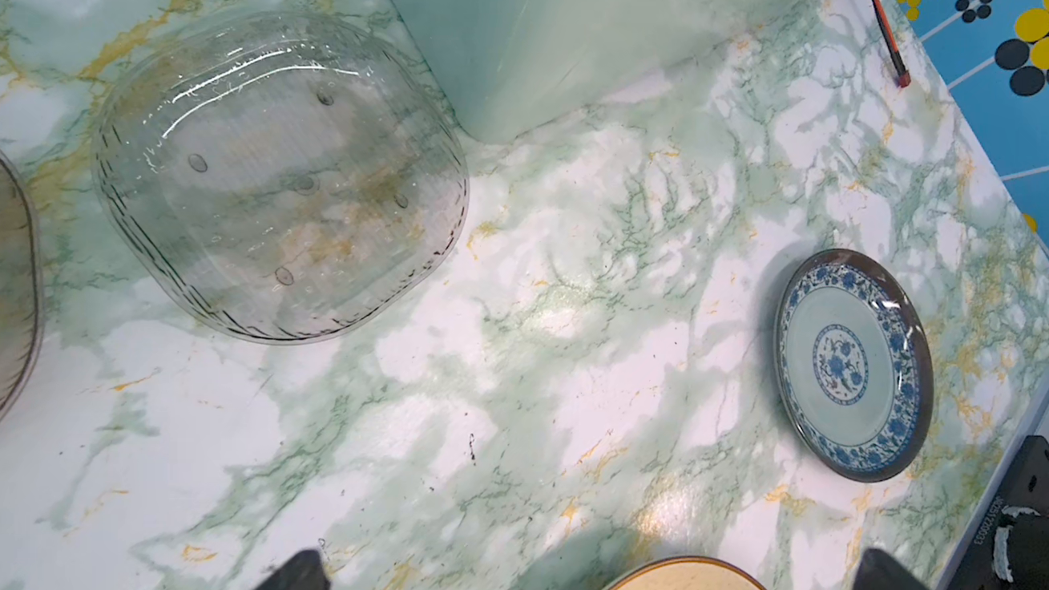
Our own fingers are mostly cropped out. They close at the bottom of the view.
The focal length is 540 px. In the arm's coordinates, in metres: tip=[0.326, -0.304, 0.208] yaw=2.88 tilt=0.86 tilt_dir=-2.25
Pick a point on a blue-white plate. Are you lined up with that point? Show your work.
Blue-white plate: pixel (850, 345)
Spot straight below the gripper: (414, 497)
Offset right in the image ≈ 0.307 m
Offset up in the image ≈ 0.090 m
Image right, in the arm's axes = (cos(yaw), sin(yaw)) = (cos(2.88), sin(2.88)) = (-0.966, 0.259)
Image up, in the arm's axes = (-sin(yaw), cos(yaw)) = (-0.259, -0.966)
Move = offset right × image right + offset up × image up = 0.307 × (-0.966, 0.259) + 0.090 × (-0.259, -0.966) = (-0.320, -0.007) m
New position = tip + move = (0.326, -0.304) + (-0.320, -0.007) = (0.006, -0.311) m
Length of the move = √((-0.320)² + (-0.007)²) = 0.320 m
Lined up (within 0.02 m)? 0.320 ≥ 0.02, so no
